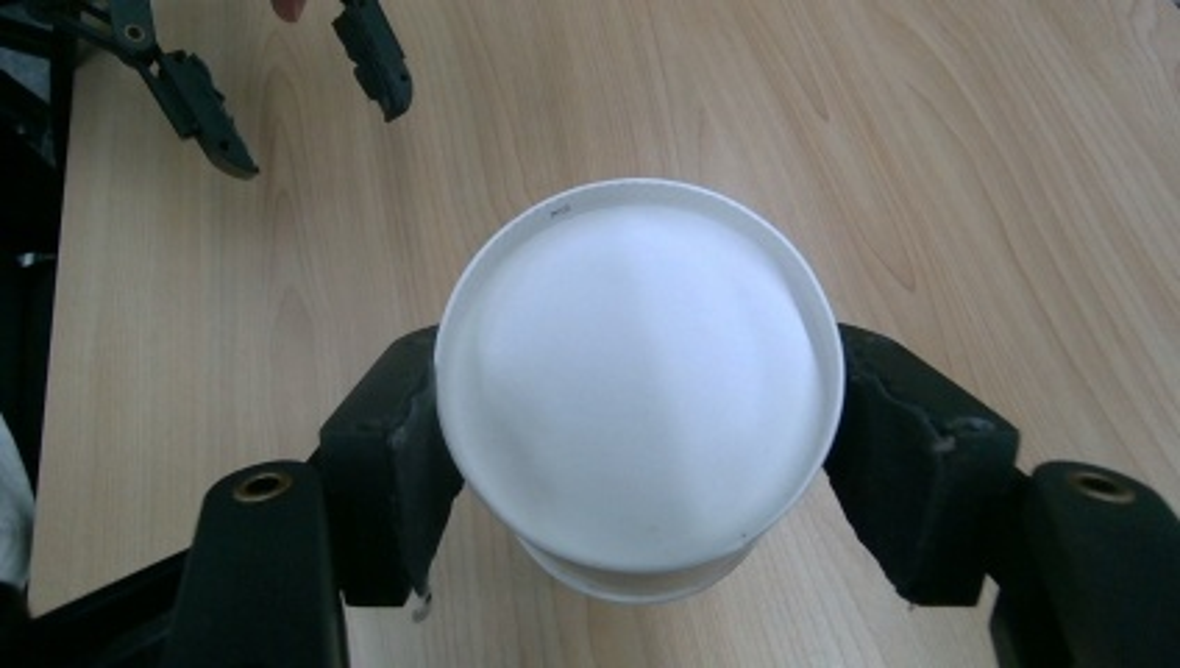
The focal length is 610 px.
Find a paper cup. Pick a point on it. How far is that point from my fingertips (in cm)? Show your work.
Where the fingertips would meet: at (636, 369), depth ≈ 11.2 cm
Paper cup: at (641, 360), depth ≈ 8.1 cm
Forward = object depth − fingertip depth = 8.1 − 11.2 = -3.1 cm
Right of the fingertips ≈ -0.2 cm
Down from the fingertips ≈ -0.3 cm
Straight-line distance = √(forward² + right² + down²) = √((-3.1)² + (-0.2)² + (-0.3)²) = 3.1 cm
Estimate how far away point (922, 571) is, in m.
0.073
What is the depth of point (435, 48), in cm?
34.5
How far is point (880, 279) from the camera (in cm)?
27.3
